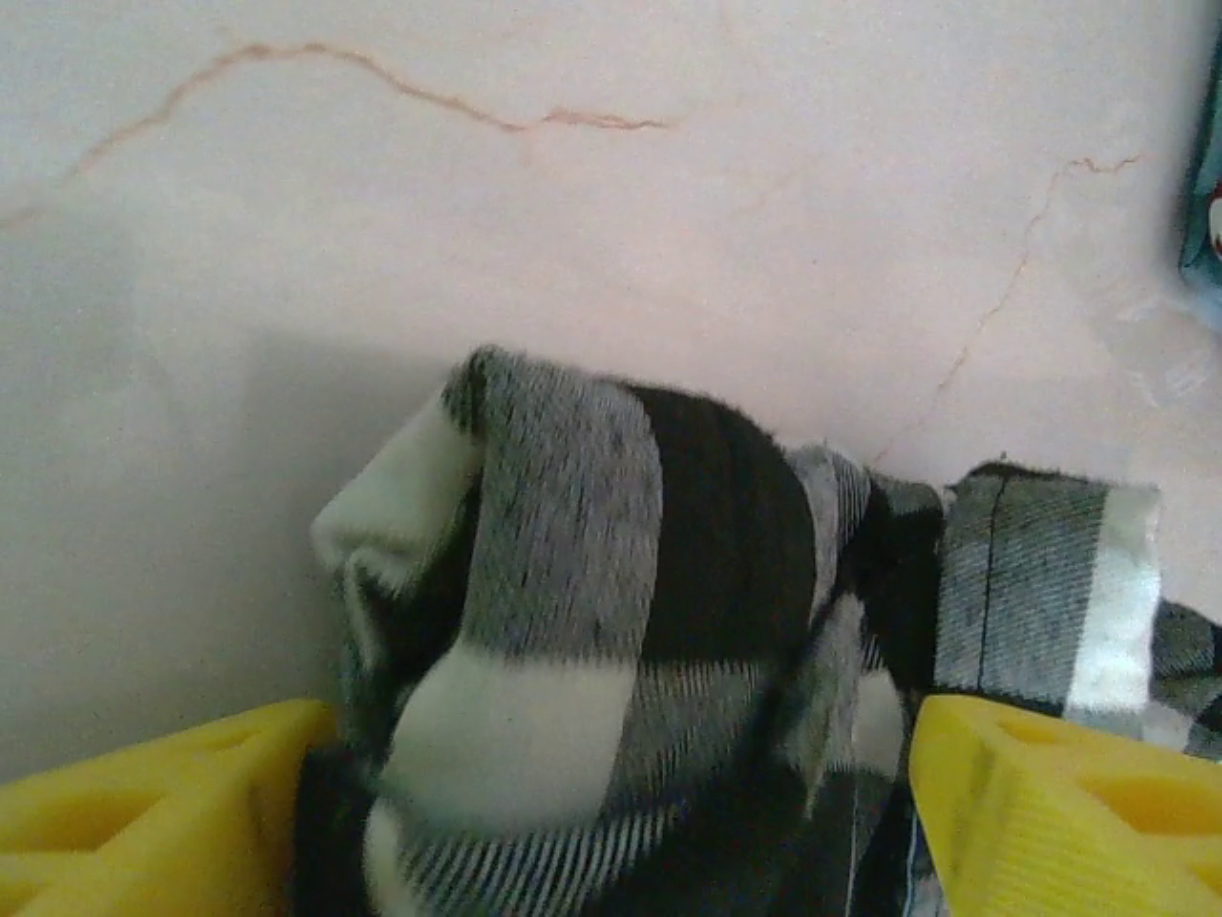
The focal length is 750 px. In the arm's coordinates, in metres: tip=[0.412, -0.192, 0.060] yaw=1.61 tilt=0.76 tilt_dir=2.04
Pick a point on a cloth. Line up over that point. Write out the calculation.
Cloth: at (520, 539)
Going straight down, the gripper lands at: (470, 645)
Error right in the image ~ -0.021 m, after correcting for the viewing angle (in raw pixels, the point is right of the landing spot)
Error up in the image ~ 0.032 m
Image right, in the arm's axes = (cos(yaw), sin(yaw)) = (cos(1.61), sin(1.61)) = (-0.039, 0.999)
Image up, in the arm's axes = (-sin(yaw), cos(yaw)) = (-0.999, -0.039)
Move = error right * image right + error up * image up = -0.021 * (-0.039, 0.999) + 0.032 * (-0.999, -0.039) = (-0.031, -0.022) m
Target = tip + move = (0.412, -0.192) + (-0.031, -0.022) = (0.381, -0.214) m
Distance to move = sqrt((-0.031)**2 + (-0.022)**2) = 0.038 m
Lined up before moving (within 0.02 m)? 0.038 >= 0.02, so no
